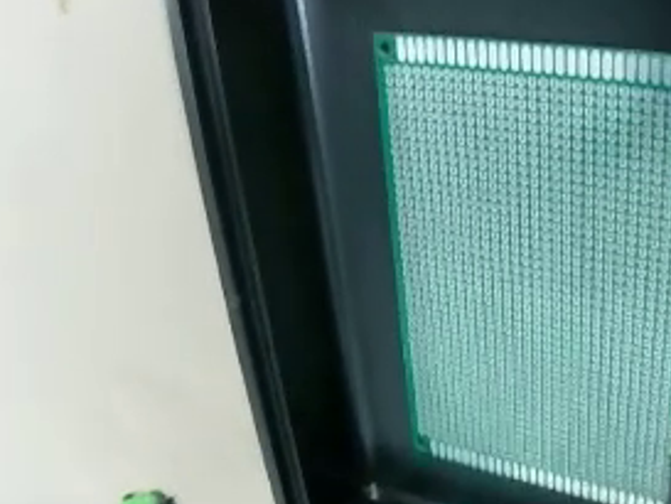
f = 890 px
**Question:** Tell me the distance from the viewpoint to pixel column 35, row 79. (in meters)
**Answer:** Close to 0.278 m.

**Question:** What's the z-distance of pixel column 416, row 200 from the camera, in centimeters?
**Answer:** Depth: 21.0 cm.

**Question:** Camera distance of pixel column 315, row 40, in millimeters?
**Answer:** Somewhere near 205 mm.

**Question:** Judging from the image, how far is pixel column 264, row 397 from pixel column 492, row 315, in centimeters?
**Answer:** My estimate is 6.2 cm.

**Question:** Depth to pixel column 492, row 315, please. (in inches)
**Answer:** Roughly 8.4 in.

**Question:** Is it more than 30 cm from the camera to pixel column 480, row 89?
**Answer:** Nope.

